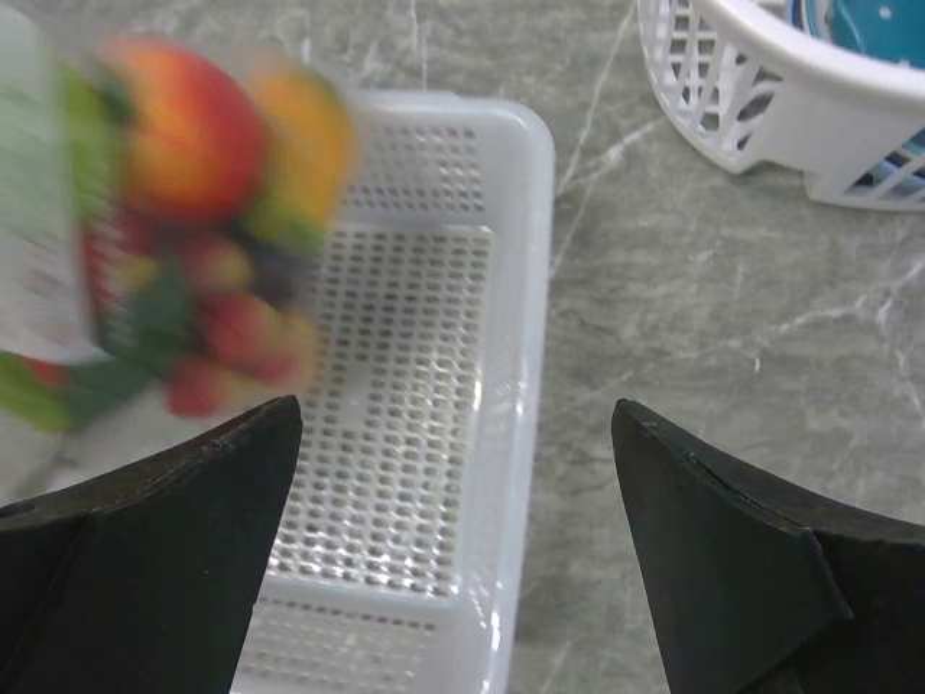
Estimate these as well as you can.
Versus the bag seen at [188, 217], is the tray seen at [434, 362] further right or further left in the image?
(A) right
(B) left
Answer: (A) right
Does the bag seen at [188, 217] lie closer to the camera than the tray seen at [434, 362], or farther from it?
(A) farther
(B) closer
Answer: (B) closer
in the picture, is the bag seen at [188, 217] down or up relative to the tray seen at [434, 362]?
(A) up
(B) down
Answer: (A) up
